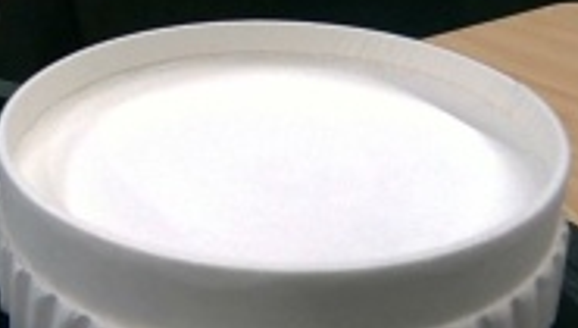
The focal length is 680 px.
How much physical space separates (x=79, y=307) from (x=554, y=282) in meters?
0.047

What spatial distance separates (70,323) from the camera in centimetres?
5.8

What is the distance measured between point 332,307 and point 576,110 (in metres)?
0.426

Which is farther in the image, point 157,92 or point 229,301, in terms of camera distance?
point 157,92

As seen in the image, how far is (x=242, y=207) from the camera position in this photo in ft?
0.220

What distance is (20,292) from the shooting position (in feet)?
0.204

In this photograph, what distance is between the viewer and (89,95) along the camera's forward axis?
3.28 inches

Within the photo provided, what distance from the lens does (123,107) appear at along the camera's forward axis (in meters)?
0.081

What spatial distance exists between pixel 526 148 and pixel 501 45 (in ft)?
1.644

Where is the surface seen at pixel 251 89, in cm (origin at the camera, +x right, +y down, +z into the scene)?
(-0.5, -1.0, 8.8)

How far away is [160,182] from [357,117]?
0.027m

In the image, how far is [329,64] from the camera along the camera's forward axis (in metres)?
0.097

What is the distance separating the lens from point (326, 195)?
2.76 inches

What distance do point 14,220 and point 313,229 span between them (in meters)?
0.029

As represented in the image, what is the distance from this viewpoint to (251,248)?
61 millimetres

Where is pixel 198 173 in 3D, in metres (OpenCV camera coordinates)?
(-0.010, 0.001, 0.071)

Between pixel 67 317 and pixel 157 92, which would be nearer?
pixel 67 317

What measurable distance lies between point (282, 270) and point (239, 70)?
1.78 inches

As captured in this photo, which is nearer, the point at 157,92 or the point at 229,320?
the point at 229,320

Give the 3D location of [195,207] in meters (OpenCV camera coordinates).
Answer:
(-0.009, 0.004, 0.066)

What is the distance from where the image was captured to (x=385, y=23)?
147.3 centimetres
